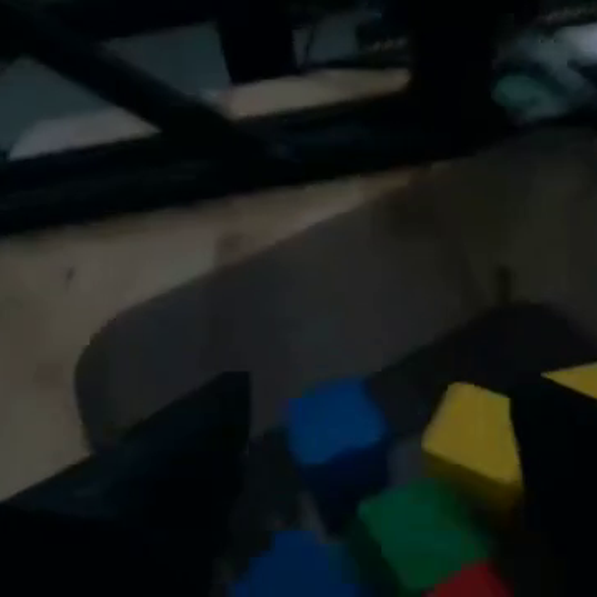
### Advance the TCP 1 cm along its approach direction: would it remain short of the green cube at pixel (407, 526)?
yep

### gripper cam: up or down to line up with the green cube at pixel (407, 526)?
down

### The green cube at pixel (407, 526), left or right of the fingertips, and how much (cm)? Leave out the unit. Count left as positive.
-1.0

